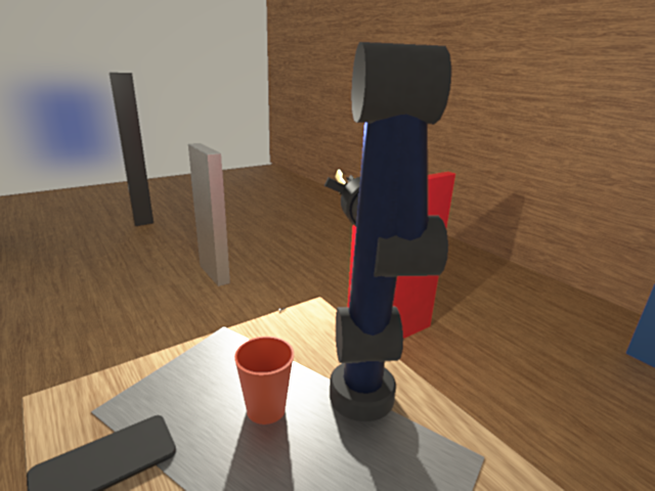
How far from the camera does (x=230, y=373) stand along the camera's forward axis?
2.173 ft

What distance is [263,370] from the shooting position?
608 mm

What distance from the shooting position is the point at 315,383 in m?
0.651

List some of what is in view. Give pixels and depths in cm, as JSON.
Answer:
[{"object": "phone", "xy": [105, 459], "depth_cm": 50.7}, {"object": "cup", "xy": [268, 386], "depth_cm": 53.5}]

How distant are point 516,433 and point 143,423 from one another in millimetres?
1532

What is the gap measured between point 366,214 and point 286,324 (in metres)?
0.395

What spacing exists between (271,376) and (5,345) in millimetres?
2091

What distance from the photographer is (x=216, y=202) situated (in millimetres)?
2346

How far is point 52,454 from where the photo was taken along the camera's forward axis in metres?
0.521

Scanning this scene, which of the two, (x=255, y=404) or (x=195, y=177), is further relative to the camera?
(x=195, y=177)

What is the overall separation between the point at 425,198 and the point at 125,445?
0.480 metres

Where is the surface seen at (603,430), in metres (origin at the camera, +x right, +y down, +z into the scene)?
(1.097, 0.735, 1.652)

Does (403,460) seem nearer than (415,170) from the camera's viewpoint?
No

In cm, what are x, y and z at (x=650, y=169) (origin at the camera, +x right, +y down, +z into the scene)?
(175.3, -41.4, 225.4)

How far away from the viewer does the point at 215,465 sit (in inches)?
20.22

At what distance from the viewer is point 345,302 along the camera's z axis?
2447mm

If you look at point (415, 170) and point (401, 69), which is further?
point (415, 170)

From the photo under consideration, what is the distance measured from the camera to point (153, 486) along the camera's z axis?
1.600ft
